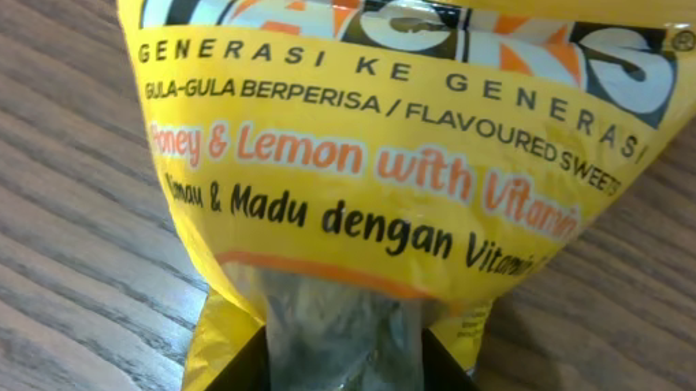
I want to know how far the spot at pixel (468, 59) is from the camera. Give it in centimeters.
That's 8.2 cm.
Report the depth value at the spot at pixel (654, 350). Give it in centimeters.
It's about 12.0 cm away.
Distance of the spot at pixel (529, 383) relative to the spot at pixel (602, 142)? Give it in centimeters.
They're about 7.3 cm apart.
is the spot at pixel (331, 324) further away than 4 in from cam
No.
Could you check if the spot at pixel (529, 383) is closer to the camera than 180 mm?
Yes.
